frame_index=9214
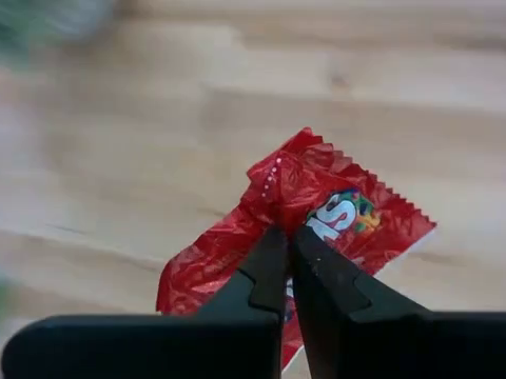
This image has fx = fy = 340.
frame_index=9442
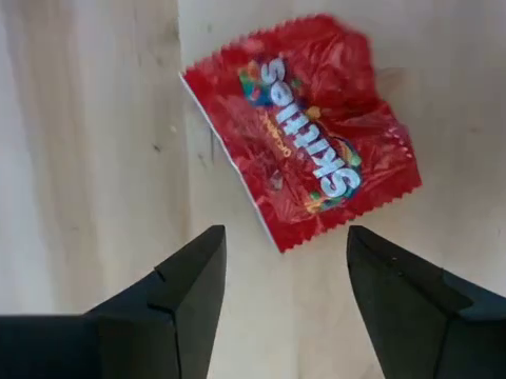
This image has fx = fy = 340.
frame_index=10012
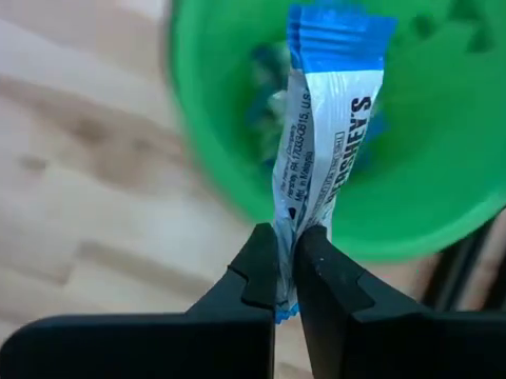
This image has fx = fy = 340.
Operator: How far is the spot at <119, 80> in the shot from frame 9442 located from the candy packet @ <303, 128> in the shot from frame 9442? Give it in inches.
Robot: 3.1 in.
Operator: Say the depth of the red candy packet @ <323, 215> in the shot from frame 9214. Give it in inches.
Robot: 4.4 in.
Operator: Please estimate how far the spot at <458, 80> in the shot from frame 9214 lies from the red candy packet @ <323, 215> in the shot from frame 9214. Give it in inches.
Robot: 6.2 in.
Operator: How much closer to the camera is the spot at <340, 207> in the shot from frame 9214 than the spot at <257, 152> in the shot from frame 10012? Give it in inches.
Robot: 5.4 in.
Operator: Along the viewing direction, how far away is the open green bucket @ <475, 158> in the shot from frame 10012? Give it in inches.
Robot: 6.5 in.
